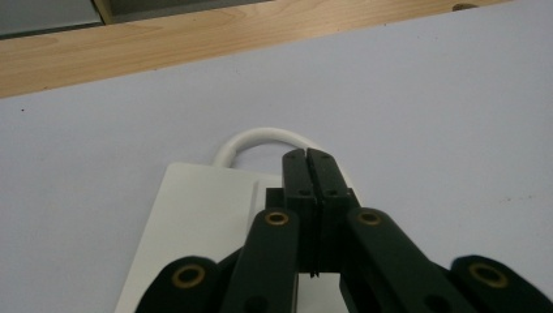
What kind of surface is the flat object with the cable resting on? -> It is resting on a plain, pale, flat surface with a wooden edge beyond it.
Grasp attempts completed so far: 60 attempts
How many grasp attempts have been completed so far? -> 60 attempts
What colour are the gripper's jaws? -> Black
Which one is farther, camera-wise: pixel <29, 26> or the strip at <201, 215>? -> pixel <29, 26>
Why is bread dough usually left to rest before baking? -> Resting gives the yeast time to produce gas, which makes the dough rise.
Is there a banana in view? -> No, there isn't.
